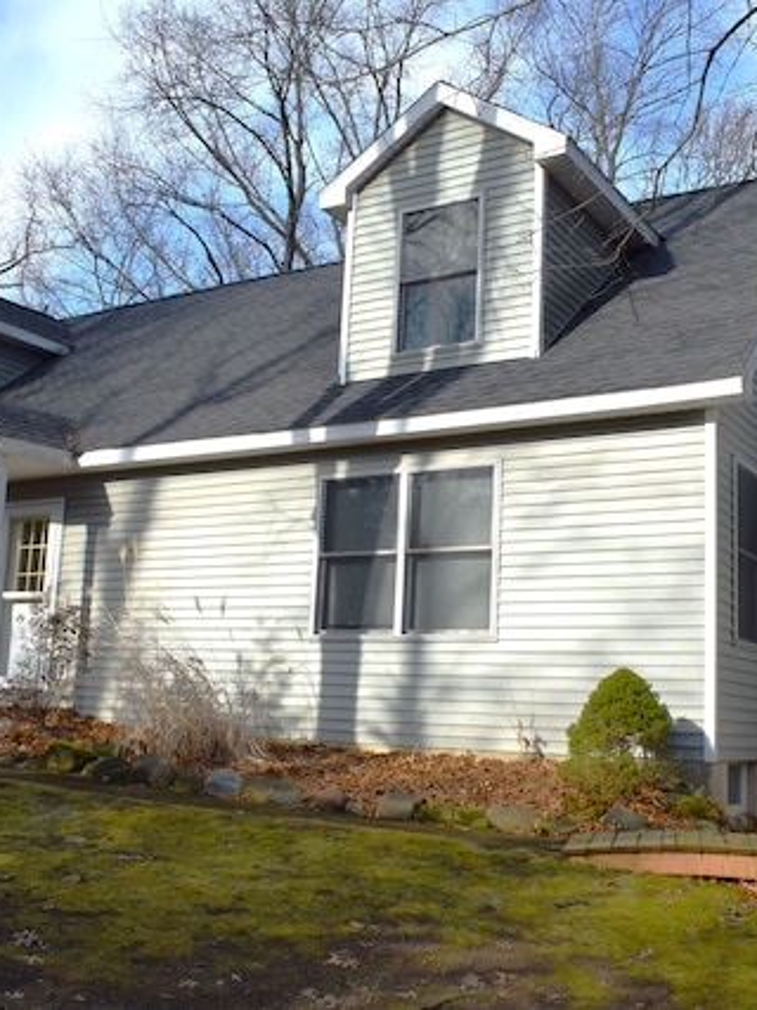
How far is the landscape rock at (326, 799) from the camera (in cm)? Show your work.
Edges: (304, 799), (347, 801)
True size ~ 30.3 cm
Apparent size = sqrt((347 - 304)**2 + (801 - 799)**2) = 43 px
Focal length ~ 1170 px
Depth = focal length * true size / apparent size = 1170 * 30.3 / 43 = 824.4 cm
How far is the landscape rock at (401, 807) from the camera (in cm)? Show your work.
Edges: (375, 803), (420, 806)
True size ~ 30.2 cm
Apparent size = sqrt((420 - 375)**2 + (806 - 803)**2) = 45 px
Depth = focal length * true size / apparent size = 1170 * 30.2 / 45 = 785.2 cm
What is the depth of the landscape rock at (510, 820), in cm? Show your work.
Edges: (485, 815), (542, 822)
True size ~ 37.8 cm
Apparent size = sqrt((542 - 485)**2 + (822 - 815)**2) = 57 px
Depth = focal length * true size / apparent size = 1170 * 37.8 / 57 = 775.9 cm
